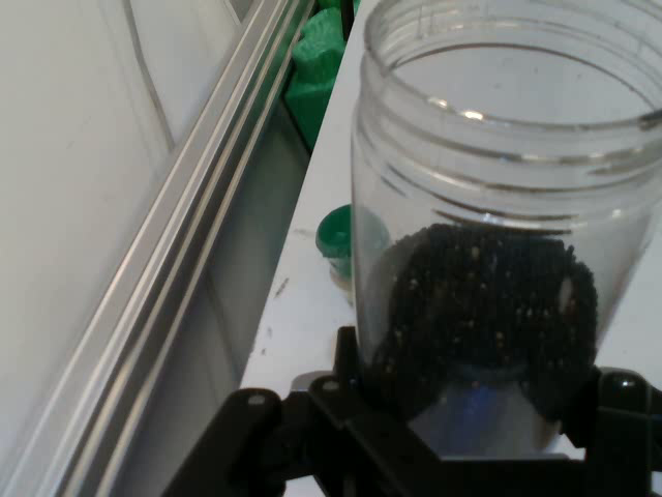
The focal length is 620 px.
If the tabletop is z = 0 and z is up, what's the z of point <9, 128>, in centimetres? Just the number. 13.3
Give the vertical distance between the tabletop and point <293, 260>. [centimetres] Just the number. 0.0
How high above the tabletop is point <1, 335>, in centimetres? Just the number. 4.1
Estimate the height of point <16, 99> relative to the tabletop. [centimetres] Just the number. 14.3
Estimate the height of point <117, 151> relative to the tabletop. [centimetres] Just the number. 4.2
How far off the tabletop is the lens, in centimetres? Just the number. 31.1
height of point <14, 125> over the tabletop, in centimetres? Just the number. 13.1
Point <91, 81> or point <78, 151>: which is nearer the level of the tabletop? point <78, 151>
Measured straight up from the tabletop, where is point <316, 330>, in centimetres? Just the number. 0.0
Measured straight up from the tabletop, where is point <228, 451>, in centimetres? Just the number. 21.9
